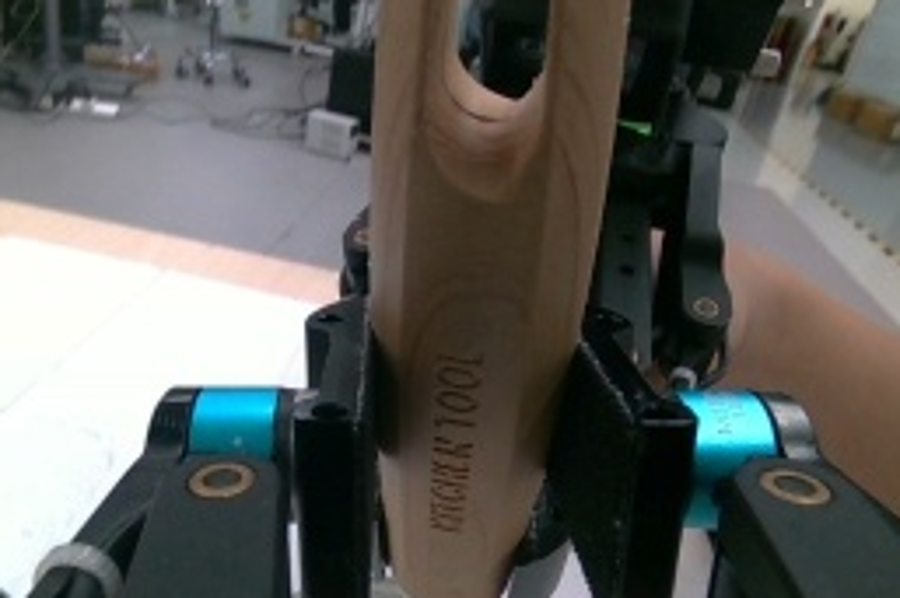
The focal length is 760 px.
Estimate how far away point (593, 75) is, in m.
0.072
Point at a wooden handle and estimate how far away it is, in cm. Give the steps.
Position in the image: (474, 309)
Edge pixels: (369, 243), (592, 263)
Size in the image = sqrt((592 - 369)^2 + (263 - 243)^2) = 224 px
Real size ≈ 2.5 cm
Distance from the camera = focal length * real size / size in the image = 760 * 2.5 / 224 = 8.5 cm
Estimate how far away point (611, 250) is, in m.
0.169
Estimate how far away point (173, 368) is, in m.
0.454
